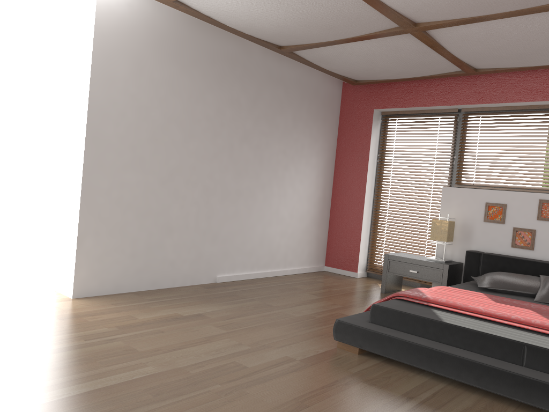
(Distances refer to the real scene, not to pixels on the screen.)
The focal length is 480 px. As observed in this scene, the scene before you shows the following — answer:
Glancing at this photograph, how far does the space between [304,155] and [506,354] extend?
11.7 feet

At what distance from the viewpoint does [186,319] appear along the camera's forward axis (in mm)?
3438

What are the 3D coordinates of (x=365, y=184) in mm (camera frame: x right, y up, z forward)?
(1130, 270, 5910)

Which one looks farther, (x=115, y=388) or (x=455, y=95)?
(x=455, y=95)

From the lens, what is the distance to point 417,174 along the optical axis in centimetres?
567

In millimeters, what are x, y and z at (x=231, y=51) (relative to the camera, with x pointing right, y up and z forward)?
(-427, 1529, 4700)

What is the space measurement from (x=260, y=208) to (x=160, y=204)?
131 centimetres

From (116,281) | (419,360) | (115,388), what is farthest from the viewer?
(116,281)

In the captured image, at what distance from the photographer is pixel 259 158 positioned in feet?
16.9

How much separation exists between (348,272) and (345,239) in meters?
0.41

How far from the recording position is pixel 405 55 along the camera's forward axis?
4.39 m

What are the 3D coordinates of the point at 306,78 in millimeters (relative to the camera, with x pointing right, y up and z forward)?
(377, 1511, 5620)

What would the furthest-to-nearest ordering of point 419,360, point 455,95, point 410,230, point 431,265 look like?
point 410,230, point 455,95, point 431,265, point 419,360

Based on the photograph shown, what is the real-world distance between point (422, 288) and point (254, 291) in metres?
1.69

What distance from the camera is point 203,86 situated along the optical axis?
4.48 m

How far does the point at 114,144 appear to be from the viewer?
385 cm

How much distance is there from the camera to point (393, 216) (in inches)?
230

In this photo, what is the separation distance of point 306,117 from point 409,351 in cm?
351

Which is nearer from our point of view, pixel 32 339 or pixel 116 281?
pixel 32 339

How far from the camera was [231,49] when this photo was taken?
4703 millimetres

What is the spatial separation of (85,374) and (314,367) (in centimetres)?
123

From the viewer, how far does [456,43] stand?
3997 millimetres

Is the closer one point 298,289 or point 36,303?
point 36,303
